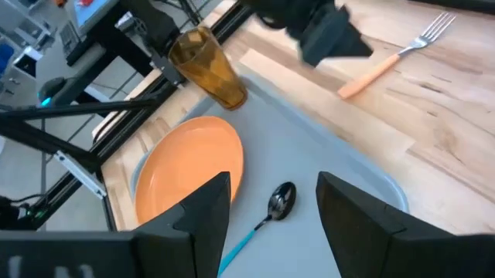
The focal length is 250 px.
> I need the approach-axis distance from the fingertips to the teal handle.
Roughly 8.0 inches.
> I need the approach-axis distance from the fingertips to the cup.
Roughly 13.4 inches.
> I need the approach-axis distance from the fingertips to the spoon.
Roughly 8.2 inches.
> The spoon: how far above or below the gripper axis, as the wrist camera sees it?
5.9 inches down.
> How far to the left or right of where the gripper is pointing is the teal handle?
1.4 inches left.
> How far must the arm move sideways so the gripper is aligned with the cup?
4.1 inches left.
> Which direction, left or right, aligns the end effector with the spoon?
Right.
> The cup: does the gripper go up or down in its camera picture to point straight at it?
Up.
